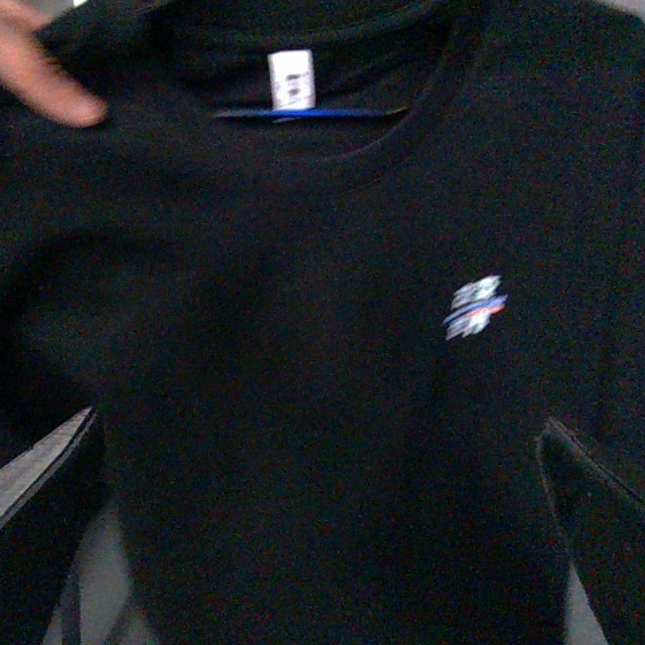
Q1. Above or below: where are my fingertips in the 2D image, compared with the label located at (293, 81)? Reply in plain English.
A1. In the 2D image, the fingertips are below the label located at (293, 81).

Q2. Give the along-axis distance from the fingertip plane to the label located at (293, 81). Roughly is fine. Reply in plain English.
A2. Moving straight along its axis, the tool tip reaches the level of the label located at (293, 81) after 0.20 m.

